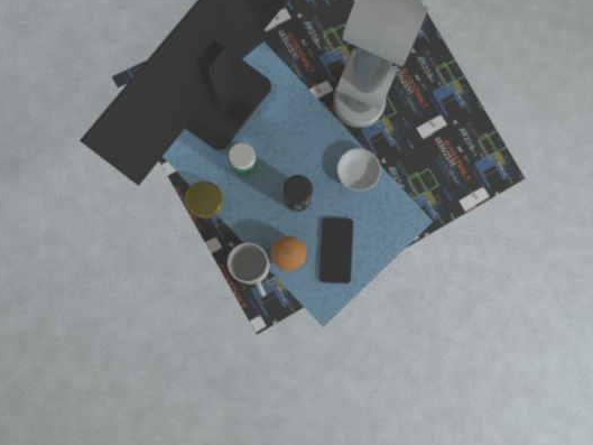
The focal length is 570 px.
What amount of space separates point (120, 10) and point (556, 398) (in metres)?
2.200

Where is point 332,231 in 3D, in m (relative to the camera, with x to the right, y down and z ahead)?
(0.087, 0.022, 1.386)

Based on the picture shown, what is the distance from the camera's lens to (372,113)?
1400mm

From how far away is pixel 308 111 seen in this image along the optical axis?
1434 mm

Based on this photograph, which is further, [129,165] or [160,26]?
[160,26]

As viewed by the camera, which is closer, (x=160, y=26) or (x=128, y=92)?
(x=128, y=92)

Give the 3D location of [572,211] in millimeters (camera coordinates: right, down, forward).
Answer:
(1091, -45, 2177)

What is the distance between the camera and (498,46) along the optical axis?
2.262 metres

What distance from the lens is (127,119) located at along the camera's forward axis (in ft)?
3.462

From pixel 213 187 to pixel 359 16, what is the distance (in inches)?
24.44

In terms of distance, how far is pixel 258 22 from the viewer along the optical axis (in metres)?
1.312

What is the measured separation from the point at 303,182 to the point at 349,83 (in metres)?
0.237

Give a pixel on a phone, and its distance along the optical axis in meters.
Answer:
[336, 250], 1.380 meters

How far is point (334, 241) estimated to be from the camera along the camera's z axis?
138.3cm

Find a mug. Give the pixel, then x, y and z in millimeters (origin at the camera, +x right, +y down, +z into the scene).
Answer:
(249,265), at (-109, 101, 1377)

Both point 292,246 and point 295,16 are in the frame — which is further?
point 295,16

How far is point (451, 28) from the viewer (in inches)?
89.28

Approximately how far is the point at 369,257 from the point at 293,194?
10.16 inches

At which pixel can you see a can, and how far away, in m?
[297,193], 1.282 m

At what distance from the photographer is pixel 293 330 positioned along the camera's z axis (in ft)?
6.894
